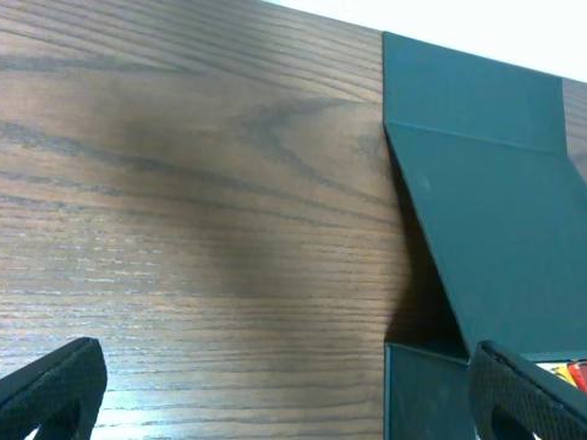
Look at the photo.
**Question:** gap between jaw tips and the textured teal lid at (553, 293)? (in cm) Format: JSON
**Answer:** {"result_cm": 23.4}

